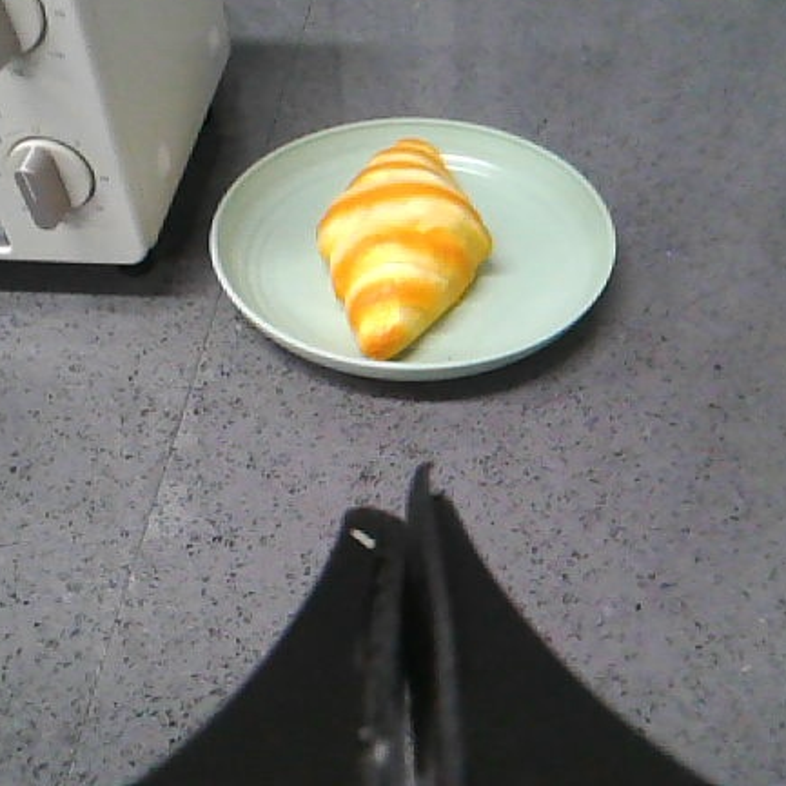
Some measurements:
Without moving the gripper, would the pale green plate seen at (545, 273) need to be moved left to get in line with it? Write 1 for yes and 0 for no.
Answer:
1
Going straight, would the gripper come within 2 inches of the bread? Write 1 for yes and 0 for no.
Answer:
1
